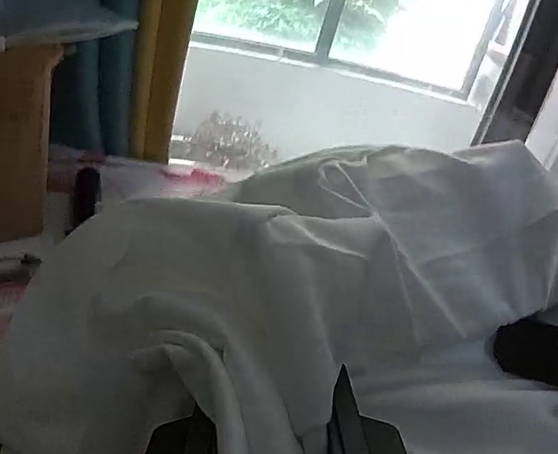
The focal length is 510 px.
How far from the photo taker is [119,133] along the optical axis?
1.335 ft

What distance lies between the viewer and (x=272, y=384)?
9.8 centimetres

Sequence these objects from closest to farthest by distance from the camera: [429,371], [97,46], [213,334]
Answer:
[213,334]
[429,371]
[97,46]

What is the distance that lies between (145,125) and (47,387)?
0.33 metres

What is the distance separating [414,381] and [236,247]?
6.6 cm

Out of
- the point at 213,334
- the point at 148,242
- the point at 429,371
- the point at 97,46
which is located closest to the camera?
the point at 213,334

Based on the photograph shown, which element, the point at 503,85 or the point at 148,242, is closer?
the point at 148,242

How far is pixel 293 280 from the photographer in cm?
10.7

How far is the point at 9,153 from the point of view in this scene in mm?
266

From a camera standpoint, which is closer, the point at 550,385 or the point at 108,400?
the point at 108,400

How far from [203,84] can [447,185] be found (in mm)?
460

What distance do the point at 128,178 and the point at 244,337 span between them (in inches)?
13.25

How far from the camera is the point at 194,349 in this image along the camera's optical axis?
0.317ft

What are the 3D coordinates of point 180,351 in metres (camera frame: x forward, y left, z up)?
(0.097, 0.019, -0.024)

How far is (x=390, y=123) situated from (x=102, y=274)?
582 mm

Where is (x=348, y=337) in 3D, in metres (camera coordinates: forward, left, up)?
(0.119, -0.016, -0.026)

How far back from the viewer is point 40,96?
0.847 feet

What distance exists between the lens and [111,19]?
0.881 feet

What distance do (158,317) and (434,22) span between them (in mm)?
586

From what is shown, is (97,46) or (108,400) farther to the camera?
(97,46)

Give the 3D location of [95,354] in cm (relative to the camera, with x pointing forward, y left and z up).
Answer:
(11.1, 4.3, -2.9)

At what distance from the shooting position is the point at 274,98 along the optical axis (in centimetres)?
60.4

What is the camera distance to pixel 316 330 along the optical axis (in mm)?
103
